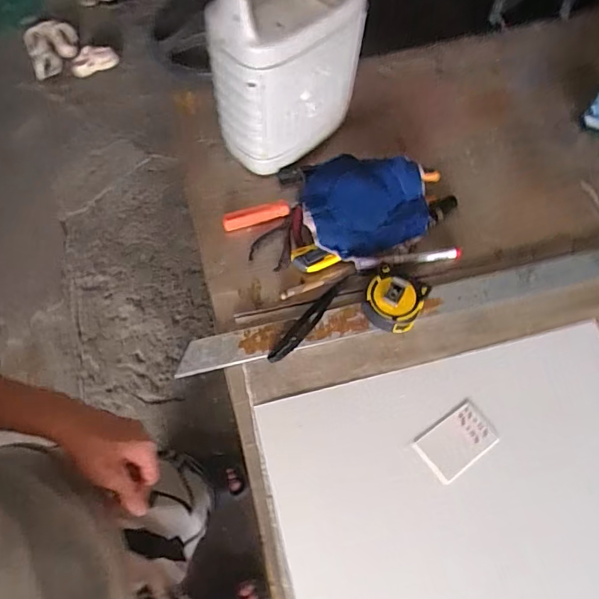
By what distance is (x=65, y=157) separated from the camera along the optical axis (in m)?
1.810

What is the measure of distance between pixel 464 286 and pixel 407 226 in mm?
102

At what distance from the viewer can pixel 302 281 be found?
0.609 meters

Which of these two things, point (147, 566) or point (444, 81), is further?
point (444, 81)

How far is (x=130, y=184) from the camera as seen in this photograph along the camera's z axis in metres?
1.732

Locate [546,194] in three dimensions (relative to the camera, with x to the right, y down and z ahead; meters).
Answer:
(0.342, -0.145, 0.679)

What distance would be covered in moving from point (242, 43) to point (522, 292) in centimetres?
42.6

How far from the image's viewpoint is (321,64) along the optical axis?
55.9 centimetres

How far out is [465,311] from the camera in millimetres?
587

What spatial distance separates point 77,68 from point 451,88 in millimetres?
1818

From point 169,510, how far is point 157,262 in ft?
3.604

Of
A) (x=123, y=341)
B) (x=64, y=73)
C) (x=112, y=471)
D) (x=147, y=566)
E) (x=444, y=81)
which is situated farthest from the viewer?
(x=64, y=73)

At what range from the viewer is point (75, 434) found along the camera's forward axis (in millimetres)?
421

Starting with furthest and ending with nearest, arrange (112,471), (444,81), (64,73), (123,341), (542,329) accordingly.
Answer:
(64,73), (123,341), (444,81), (542,329), (112,471)

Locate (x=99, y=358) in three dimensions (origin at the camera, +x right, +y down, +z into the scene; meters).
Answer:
(-0.577, 0.171, 1.418)

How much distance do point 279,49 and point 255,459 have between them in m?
0.430

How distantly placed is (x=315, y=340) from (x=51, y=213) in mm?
1460

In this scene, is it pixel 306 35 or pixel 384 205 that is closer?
pixel 306 35

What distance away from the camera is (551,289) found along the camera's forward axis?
0.599 metres

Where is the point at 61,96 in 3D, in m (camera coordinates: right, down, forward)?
(-0.923, -0.789, 1.908)

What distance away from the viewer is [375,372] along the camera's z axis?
0.561 metres

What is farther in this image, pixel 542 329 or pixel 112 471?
pixel 542 329

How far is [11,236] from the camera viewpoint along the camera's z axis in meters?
1.693
